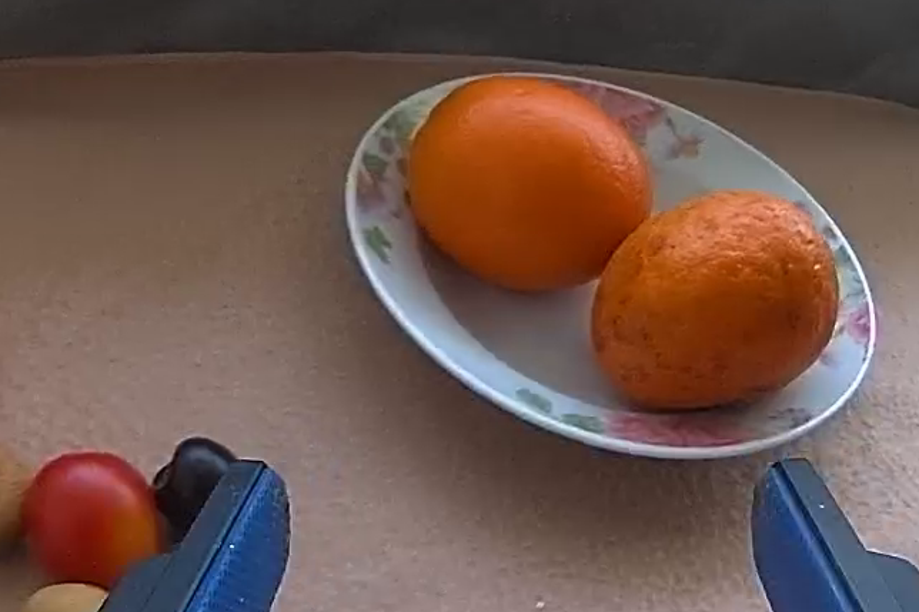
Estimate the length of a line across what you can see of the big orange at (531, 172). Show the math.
Actual size ≈ 6.3 cm
Edge pixels: (458, 263), (590, 99)
Size in the image = √((590 - 458)² + (263 - 99)²) = 211 px
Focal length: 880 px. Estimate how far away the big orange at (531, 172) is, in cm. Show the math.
Depth = focal length · actual size / size in the image = 880 · 6.3 / 211 = 26.3 cm
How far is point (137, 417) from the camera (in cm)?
21.1
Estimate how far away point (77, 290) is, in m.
0.235
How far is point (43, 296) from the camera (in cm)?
23.0
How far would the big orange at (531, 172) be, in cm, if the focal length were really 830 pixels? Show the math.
Depth = focal length · actual size / size in the image = 830 · 6.3 / 211 = 24.8 cm
